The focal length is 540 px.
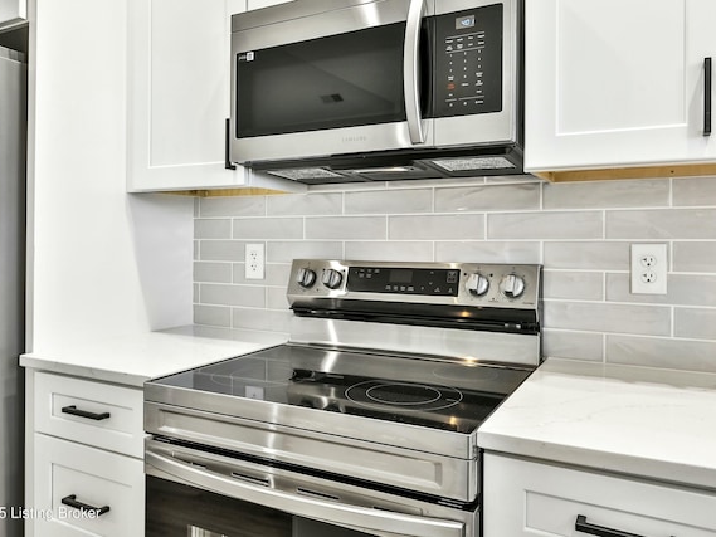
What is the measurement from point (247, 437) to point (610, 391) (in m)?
0.78

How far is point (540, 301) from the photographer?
146 cm

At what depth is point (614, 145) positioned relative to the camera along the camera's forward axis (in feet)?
3.60

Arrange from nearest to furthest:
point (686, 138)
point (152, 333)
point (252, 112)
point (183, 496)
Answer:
point (686, 138) → point (183, 496) → point (252, 112) → point (152, 333)

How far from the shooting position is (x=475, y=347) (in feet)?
4.91

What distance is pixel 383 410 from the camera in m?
1.07

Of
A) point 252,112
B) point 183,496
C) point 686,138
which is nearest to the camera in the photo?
point 686,138

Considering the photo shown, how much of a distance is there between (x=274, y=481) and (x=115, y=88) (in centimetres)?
134

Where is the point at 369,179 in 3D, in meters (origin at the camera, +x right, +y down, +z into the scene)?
(0.04, -0.28, 1.67)

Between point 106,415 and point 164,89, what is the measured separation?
3.21 feet

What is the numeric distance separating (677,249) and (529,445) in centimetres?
75

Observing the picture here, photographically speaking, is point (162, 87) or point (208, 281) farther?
point (208, 281)

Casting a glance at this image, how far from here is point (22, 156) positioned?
62.7 inches

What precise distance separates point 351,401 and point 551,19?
0.92 meters

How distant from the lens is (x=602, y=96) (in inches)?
43.5

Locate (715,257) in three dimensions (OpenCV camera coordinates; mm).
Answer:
(859, -27, 1281)

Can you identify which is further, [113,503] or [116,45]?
[116,45]

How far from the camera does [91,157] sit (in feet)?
5.47

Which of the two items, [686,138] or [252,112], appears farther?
[252,112]

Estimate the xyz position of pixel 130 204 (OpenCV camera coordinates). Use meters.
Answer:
(-0.76, -0.21, 1.81)

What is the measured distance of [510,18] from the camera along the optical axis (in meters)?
1.15

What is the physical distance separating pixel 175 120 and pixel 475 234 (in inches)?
38.4

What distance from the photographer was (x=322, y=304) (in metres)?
1.72
